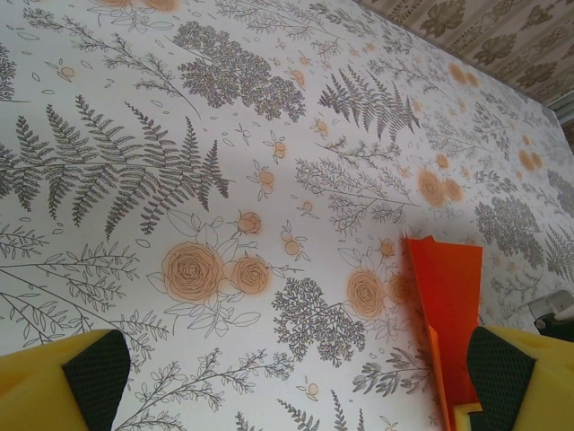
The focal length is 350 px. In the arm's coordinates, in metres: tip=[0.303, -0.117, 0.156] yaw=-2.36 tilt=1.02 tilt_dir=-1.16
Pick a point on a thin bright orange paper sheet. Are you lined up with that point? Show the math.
Thin bright orange paper sheet: at (447, 268)
Where the gripper would land if it went straight down: (173, 369)
Offset right in the picture: about 0.240 m
Offset up in the picture: about 0.093 m
Picture right, in the arm's axes = (cos(yaw), sin(yaw)) = (cos(-2.36), sin(-2.36)) = (-0.710, -0.704)
Picture up, in the arm's axes = (-sin(yaw), cos(yaw)) = (0.704, -0.710)
Move = offset right * picture right + offset up * picture up = 0.240 * (-0.710, -0.704) + 0.093 * (0.704, -0.710) = (-0.105, -0.235) m
Goal = tip + move = (0.303, -0.117) + (-0.105, -0.235) = (0.198, -0.352) m
Length of the move = sqrt((-0.105)^2 + (-0.235)^2) = 0.257 m
Lined up (within 0.02 m)? 0.257 >= 0.02, so no
